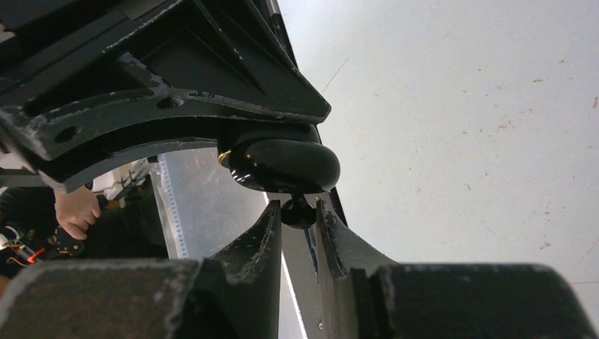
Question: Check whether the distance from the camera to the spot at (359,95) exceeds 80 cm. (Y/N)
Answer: N.

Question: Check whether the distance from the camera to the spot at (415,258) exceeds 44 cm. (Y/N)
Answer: N.

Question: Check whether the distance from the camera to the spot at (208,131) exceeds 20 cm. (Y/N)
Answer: N.

